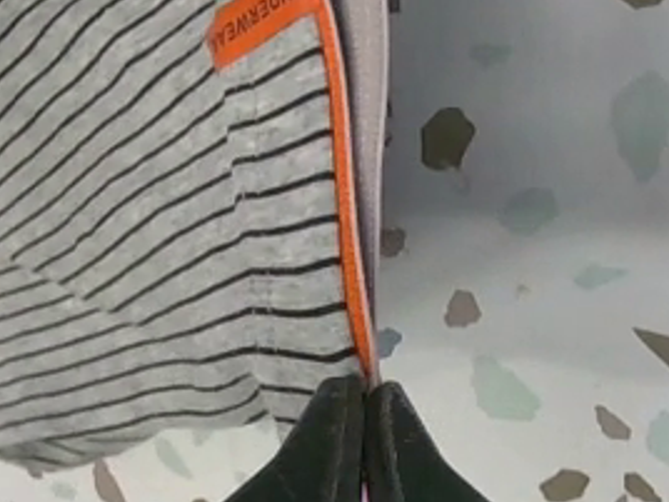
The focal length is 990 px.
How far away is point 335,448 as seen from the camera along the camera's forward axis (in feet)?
0.366

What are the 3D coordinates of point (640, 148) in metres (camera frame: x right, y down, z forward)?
(0.064, -0.021, 0.202)

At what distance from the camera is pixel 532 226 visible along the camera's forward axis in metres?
0.220

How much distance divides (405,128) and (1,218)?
0.374ft

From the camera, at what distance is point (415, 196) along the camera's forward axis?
23.3 centimetres

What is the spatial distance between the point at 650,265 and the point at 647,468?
0.167 ft

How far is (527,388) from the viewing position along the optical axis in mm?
235

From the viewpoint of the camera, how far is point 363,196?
0.490 ft

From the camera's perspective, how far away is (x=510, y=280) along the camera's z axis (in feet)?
0.748

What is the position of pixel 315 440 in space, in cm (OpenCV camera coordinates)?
(-0.2, 2.2, 11.4)

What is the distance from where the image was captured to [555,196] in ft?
0.705

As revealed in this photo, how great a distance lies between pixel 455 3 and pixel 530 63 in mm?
21

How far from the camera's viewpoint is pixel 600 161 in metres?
0.207

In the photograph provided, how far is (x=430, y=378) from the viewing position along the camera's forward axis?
0.816 feet

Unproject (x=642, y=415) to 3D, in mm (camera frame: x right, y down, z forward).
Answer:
(71, 38, 223)

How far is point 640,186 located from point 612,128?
0.014m

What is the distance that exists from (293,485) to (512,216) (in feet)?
0.441

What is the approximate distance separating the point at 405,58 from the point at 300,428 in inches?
4.84
